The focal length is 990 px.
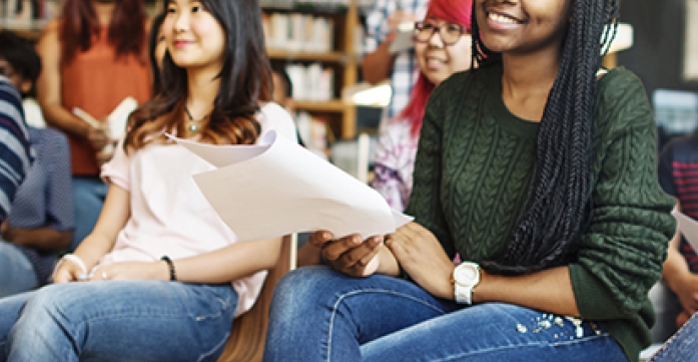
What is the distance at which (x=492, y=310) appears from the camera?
154 centimetres

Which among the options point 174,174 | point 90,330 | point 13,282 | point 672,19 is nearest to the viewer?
point 90,330

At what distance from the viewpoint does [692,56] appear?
622 centimetres

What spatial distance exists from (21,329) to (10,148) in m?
0.73

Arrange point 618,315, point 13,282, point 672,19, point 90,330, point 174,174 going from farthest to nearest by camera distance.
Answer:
point 672,19 > point 13,282 > point 174,174 > point 90,330 > point 618,315

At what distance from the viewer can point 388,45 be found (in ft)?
11.0

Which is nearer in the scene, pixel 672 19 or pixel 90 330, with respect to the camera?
pixel 90 330

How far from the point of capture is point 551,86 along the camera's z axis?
5.54 ft

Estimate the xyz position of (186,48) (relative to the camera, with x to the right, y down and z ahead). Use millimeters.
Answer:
(-358, -293, 2219)

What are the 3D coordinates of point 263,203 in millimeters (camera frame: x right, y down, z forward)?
(-115, 30, 1362)

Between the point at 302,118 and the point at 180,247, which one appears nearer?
the point at 180,247

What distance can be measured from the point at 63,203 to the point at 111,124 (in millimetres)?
312

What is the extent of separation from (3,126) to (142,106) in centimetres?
36

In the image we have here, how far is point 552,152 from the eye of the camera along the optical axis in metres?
1.60

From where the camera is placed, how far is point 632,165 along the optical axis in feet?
5.03

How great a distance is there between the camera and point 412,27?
310cm

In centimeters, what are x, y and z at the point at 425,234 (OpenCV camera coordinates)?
(13, 9, 168)

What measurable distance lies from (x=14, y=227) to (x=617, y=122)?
178 centimetres

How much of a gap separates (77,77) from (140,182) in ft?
4.41

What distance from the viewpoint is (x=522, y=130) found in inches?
66.3

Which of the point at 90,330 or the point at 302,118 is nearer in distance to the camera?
the point at 90,330

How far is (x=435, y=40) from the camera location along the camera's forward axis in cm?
253

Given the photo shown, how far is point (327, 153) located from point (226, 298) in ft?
14.9
